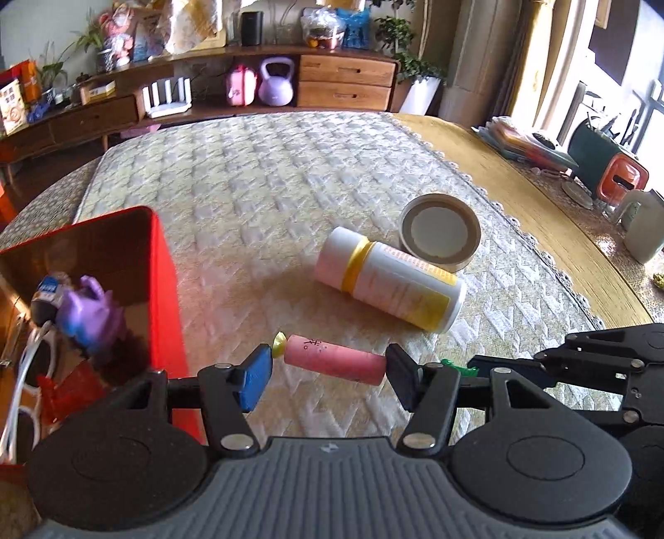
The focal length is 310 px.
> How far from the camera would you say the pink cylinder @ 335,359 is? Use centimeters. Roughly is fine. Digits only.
14
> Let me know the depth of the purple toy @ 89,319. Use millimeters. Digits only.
143
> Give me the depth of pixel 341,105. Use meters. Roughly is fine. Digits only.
1.46
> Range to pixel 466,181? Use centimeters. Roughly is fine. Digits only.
40
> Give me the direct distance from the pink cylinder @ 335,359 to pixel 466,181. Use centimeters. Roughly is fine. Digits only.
37
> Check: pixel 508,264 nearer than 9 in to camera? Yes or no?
no
